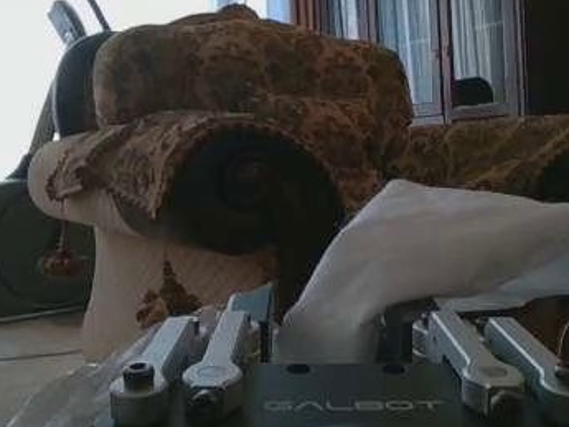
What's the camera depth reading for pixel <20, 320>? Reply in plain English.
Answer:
Pixel <20, 320> sits about 254 cm away.
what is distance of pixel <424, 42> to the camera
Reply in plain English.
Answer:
Depth: 319 cm.
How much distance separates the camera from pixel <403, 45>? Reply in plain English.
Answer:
I'd say 329 cm.
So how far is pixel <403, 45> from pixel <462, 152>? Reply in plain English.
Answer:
178 cm
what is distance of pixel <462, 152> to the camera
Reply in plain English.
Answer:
I'd say 167 cm.
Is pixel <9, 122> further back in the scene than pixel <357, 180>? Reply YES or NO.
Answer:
YES
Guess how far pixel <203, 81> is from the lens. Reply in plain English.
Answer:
Somewhere near 158 cm.
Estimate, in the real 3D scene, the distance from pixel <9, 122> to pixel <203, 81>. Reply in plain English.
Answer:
My estimate is 189 cm.
